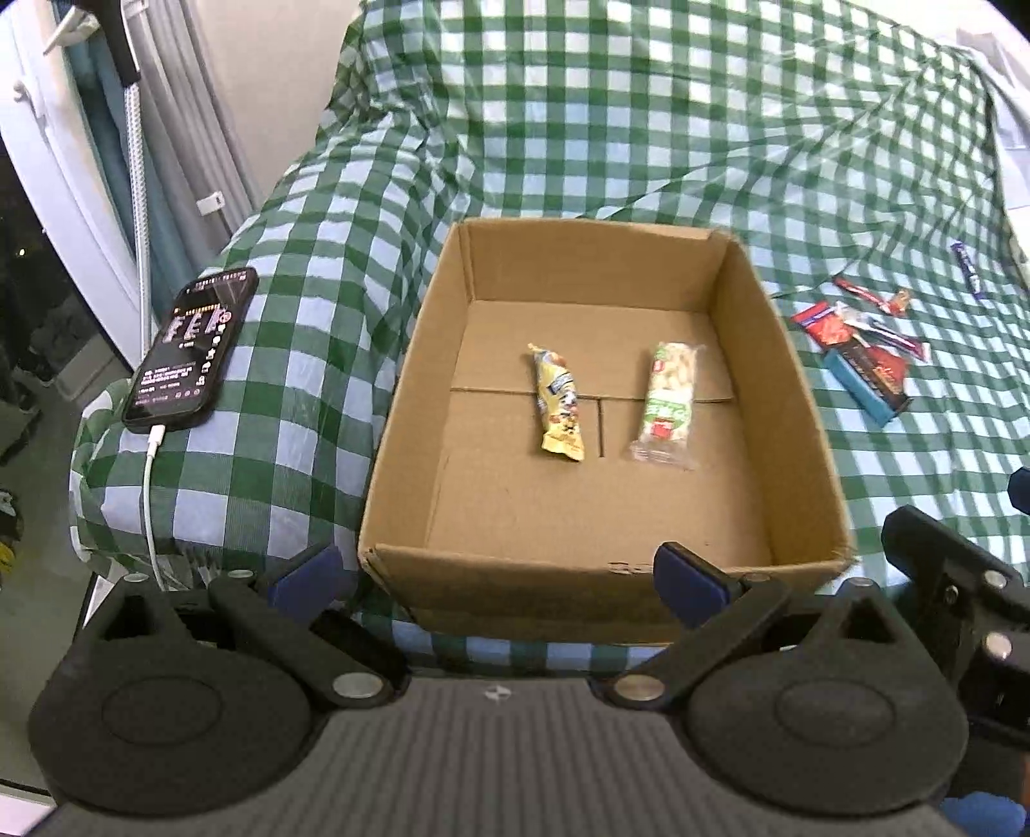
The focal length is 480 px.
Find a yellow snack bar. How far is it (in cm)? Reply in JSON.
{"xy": [557, 405], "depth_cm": 37.8}
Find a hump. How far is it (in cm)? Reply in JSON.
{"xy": [304, 333], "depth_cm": 32.5}
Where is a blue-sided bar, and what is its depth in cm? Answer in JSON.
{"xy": [869, 379], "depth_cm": 40.0}
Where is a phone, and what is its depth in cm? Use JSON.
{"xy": [191, 351], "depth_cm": 27.5}
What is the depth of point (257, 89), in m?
0.683
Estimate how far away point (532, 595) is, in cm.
24.7
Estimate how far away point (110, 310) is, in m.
0.740
